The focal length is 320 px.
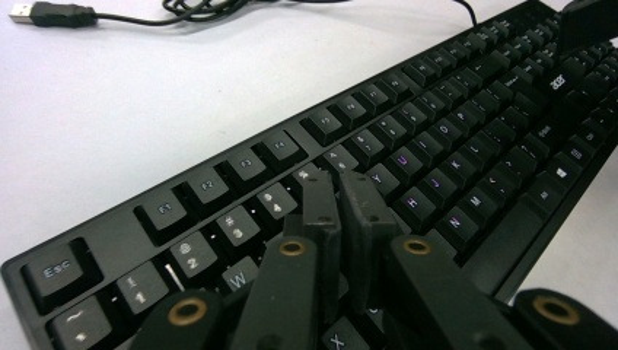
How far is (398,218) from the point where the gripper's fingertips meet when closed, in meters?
0.041

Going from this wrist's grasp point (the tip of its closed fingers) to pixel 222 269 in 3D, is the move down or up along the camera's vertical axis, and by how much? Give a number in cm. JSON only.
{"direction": "down", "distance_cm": 2.7}

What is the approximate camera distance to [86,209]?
13.9 centimetres

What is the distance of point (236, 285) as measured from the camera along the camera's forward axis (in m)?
0.111

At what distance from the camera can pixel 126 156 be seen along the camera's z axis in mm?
157

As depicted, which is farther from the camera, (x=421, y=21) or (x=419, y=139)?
(x=421, y=21)

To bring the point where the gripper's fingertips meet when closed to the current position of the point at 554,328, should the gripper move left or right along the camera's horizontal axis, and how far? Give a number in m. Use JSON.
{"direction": "right", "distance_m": 0.030}

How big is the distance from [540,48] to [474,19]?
0.192 feet

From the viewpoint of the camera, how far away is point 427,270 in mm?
63

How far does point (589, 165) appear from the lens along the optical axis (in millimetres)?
185

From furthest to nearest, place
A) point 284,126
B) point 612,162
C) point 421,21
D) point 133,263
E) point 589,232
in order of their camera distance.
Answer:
point 421,21 → point 612,162 → point 589,232 → point 284,126 → point 133,263

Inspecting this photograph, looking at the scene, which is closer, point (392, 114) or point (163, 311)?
point (163, 311)

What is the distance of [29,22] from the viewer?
19.7 centimetres

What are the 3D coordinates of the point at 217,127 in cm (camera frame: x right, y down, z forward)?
(-5.1, -2.7, 17.7)

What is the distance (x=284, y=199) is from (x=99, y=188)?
0.287ft

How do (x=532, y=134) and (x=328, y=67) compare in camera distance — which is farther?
(x=328, y=67)

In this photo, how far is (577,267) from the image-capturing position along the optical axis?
0.165 m

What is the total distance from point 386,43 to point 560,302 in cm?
23.5

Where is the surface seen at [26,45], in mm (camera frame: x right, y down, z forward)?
(-168, -77, 187)

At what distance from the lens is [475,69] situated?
0.697 ft

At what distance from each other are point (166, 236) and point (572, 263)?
20.0cm

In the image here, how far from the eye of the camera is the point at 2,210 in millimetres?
133

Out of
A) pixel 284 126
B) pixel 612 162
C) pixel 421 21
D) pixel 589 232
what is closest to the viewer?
pixel 284 126

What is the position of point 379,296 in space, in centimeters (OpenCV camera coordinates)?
(1.8, 3.1, 8.0)

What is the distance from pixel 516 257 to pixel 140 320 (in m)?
0.154

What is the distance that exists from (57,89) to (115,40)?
52 mm

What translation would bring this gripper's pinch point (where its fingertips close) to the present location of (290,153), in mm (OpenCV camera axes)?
(-18, -17, 32)
